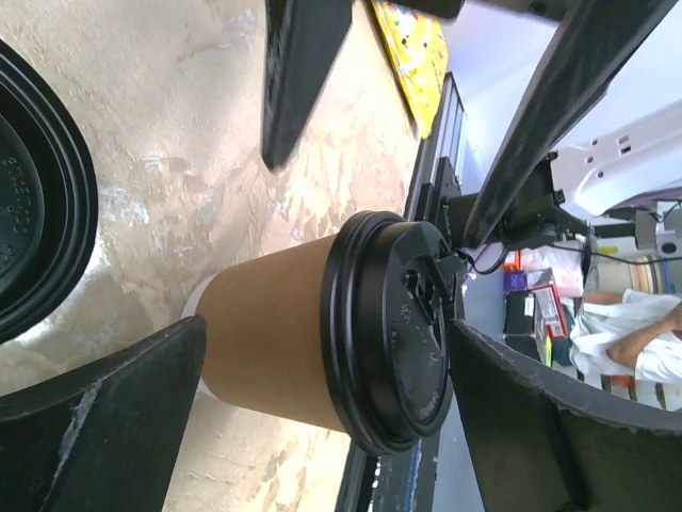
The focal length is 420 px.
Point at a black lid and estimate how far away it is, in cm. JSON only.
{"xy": [385, 351], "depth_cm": 11.7}
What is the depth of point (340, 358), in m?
0.118
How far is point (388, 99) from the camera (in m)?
0.429
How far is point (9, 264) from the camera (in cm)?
12.5
